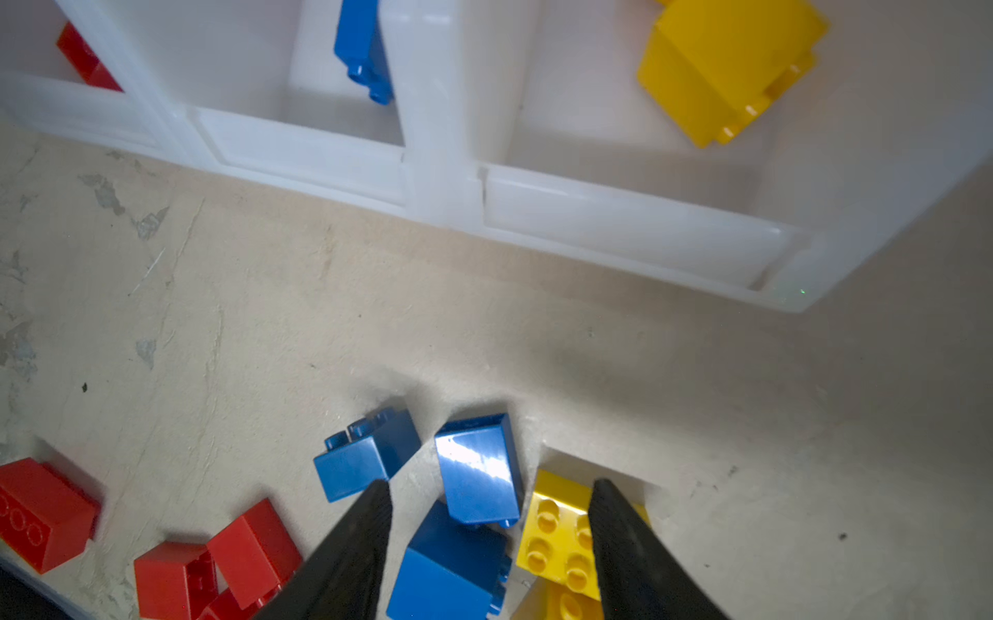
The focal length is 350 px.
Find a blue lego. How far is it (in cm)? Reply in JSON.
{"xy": [477, 453], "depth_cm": 15.3}
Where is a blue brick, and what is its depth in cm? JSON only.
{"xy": [370, 450], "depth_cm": 14.7}
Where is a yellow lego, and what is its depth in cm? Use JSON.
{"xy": [556, 541], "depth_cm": 14.3}
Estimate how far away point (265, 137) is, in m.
0.14
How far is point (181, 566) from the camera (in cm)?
19.2
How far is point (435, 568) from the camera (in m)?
0.14
